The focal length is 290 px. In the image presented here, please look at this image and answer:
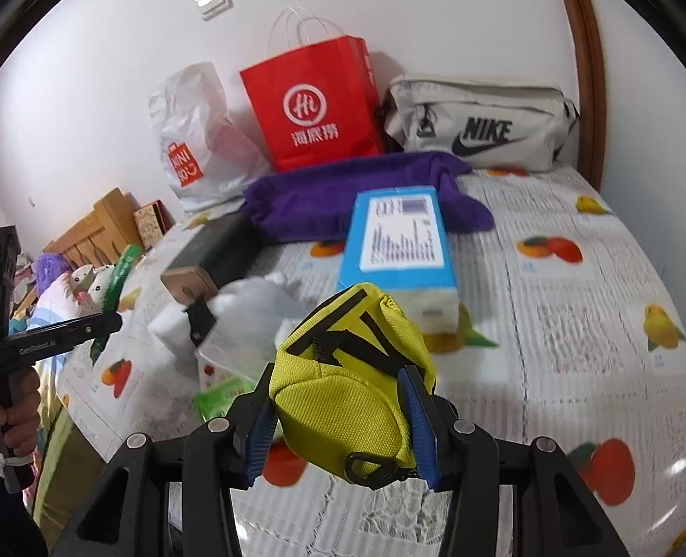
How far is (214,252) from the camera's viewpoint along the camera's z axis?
30.2 cm

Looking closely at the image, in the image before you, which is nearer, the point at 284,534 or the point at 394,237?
the point at 284,534

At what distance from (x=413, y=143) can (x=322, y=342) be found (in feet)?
1.54

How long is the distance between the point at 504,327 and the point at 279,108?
0.53 metres

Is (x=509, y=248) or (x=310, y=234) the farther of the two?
(x=310, y=234)

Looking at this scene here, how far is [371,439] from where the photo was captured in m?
0.09

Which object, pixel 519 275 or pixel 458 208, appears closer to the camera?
pixel 519 275

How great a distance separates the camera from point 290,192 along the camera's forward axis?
51.0 cm

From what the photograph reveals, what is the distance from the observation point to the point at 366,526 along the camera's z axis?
0.12 meters

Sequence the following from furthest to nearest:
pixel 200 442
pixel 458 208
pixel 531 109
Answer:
pixel 531 109 → pixel 458 208 → pixel 200 442

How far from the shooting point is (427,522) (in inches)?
4.67

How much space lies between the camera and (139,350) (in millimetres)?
292

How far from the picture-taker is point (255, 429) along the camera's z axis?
71 mm

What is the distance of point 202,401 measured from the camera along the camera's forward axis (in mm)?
182

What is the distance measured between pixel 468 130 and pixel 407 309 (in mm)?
380

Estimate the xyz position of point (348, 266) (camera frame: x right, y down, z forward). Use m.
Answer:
(0.004, -0.010, 0.225)

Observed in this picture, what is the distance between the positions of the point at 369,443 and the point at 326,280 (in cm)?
23.2

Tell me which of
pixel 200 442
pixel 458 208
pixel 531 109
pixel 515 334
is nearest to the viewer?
pixel 200 442

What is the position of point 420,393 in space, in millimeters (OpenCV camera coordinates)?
(27, 39, 90)

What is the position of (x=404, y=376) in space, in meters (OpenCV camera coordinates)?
(0.024, 0.037, 0.104)

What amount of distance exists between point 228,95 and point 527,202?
27.30 inches

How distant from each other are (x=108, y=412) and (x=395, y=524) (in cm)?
32.7

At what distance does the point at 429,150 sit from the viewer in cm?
44.8
